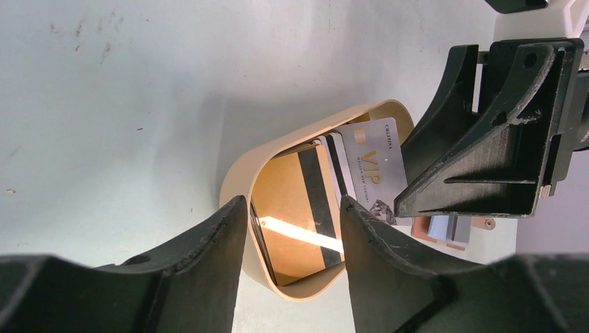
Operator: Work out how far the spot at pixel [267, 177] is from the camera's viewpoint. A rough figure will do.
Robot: About 18 cm
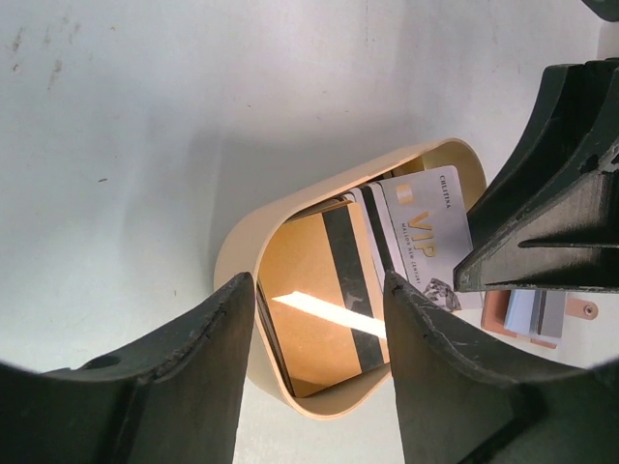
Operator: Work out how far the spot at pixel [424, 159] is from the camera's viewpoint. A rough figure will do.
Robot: About 24 cm
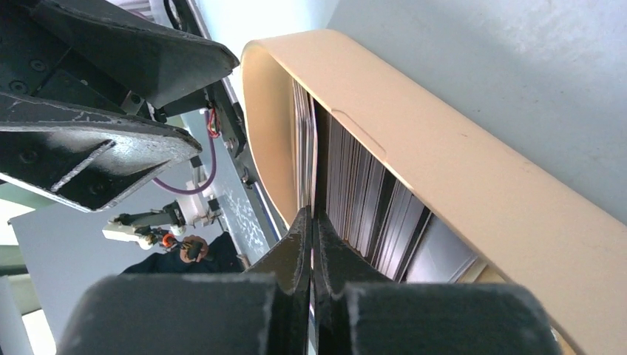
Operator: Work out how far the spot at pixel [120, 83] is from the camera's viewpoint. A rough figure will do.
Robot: About 18 cm
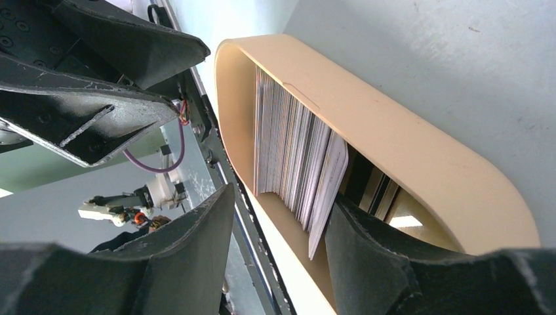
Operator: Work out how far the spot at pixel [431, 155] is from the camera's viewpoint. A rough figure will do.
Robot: About 9 cm
